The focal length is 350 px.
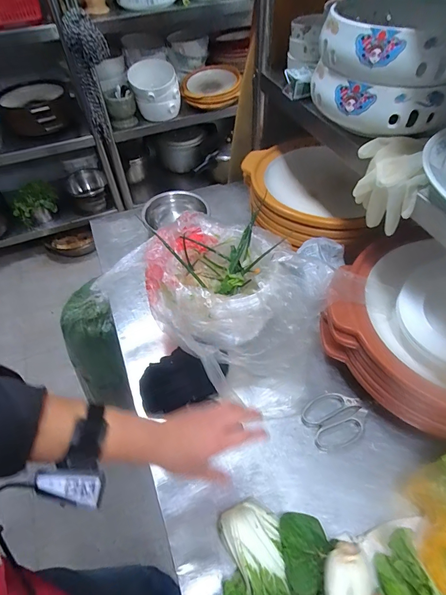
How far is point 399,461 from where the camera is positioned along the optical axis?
579 mm

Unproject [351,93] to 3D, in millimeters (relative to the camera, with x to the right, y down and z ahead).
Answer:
(202, -320, 549)

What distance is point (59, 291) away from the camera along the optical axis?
209.9 centimetres

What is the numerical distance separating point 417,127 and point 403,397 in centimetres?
43.5

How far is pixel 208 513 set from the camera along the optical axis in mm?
545

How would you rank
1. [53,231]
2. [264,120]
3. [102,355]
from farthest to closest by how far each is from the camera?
[53,231]
[102,355]
[264,120]

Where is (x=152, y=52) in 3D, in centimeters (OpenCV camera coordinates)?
(-35.2, -123.0, 175.8)

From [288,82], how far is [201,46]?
4.638 feet

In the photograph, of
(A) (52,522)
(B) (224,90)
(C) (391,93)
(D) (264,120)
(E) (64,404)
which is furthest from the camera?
(B) (224,90)

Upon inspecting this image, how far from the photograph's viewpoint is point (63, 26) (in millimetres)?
1279

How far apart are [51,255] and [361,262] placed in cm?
195.0

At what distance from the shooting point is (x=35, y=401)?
1.267 feet

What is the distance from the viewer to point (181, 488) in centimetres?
56.9

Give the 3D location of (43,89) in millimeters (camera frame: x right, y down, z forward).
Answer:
(-893, -1035, 1747)

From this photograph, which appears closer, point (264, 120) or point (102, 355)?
point (264, 120)

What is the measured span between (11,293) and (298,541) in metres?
2.100

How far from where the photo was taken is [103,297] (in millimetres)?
1079

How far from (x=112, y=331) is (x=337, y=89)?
804mm

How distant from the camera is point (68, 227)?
2.026 m

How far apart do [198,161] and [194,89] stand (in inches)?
17.54

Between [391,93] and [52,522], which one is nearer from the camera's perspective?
[391,93]

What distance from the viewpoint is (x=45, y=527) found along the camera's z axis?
1.161m

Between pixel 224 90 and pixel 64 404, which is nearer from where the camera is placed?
pixel 64 404
